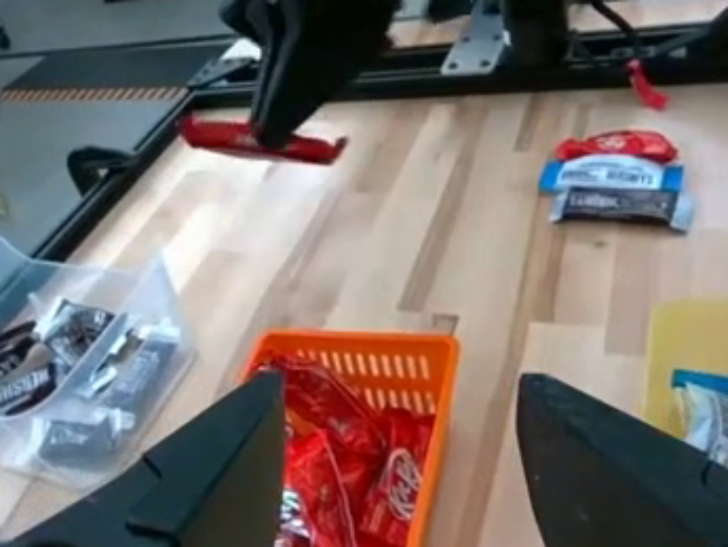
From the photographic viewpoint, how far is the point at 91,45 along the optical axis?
13.100 ft

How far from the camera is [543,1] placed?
58.3cm

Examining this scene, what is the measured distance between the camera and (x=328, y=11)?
12.96 inches

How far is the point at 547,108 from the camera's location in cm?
60.0

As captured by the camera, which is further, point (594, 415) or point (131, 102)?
point (131, 102)

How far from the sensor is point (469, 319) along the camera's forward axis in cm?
43.3

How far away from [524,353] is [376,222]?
0.18 metres

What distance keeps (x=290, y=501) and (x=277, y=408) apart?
23.6cm

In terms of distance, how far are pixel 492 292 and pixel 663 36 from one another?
0.33 meters

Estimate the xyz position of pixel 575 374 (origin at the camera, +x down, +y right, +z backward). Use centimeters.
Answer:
(5.6, 11.7, -38.3)

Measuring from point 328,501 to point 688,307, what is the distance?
18.9cm

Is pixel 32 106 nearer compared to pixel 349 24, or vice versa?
pixel 349 24

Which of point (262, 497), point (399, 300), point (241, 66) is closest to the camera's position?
point (262, 497)

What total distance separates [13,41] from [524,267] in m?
4.90

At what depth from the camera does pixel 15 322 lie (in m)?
0.52

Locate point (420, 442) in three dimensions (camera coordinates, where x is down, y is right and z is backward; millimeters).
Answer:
(86, 29, -350)

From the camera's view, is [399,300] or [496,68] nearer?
[399,300]

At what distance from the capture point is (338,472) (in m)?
0.33

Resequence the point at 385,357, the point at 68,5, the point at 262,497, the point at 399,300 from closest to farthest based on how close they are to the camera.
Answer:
the point at 262,497 → the point at 385,357 → the point at 399,300 → the point at 68,5

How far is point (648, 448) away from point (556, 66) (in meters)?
0.59

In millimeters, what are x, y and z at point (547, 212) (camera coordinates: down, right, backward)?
(-44, 131, -495)

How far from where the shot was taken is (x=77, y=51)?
395.4cm

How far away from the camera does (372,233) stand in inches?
20.60
